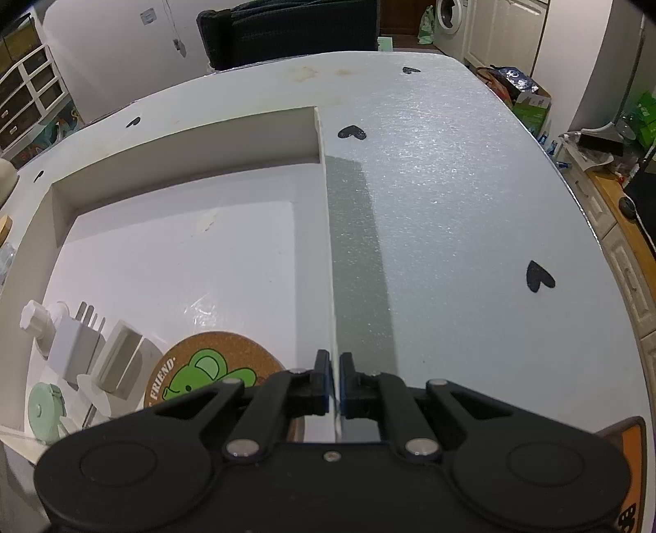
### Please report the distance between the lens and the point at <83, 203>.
254 mm

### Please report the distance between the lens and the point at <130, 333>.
157 mm

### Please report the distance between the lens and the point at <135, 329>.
162 mm

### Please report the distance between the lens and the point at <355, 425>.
147 mm

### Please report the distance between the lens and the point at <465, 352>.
165 mm

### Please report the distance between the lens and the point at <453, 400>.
74 mm

